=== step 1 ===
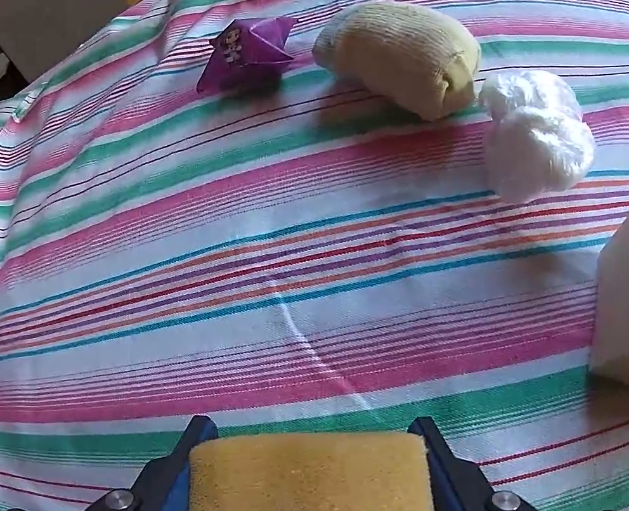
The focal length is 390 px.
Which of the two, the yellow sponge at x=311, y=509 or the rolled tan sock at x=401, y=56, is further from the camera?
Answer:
The rolled tan sock.
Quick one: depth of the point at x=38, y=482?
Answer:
Approximately 5.6 inches.
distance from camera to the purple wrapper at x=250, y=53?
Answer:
Approximately 7.5 inches.
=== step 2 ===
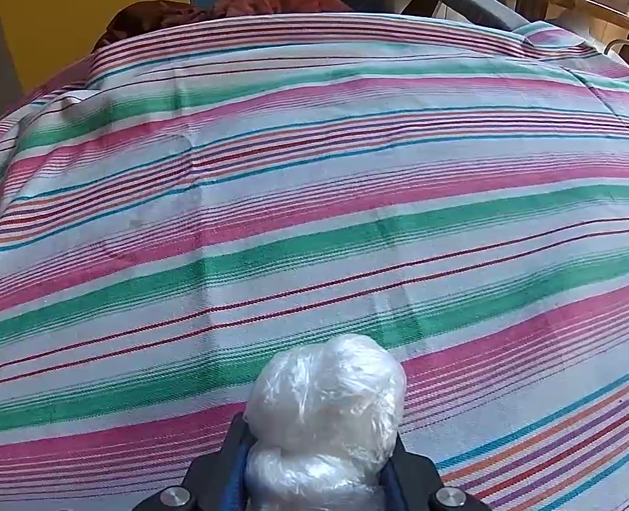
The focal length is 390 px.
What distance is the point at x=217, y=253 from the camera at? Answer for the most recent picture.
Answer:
Approximately 6.5 inches.
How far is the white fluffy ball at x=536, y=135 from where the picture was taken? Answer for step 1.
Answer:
Approximately 4.7 inches.
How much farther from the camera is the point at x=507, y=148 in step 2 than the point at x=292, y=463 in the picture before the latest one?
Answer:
5.0 inches.
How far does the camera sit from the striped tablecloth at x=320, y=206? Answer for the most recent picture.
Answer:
Approximately 7.0 inches.
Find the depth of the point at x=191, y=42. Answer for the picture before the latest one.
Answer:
Approximately 9.7 inches.
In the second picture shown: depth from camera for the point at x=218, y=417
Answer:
Approximately 4.8 inches.
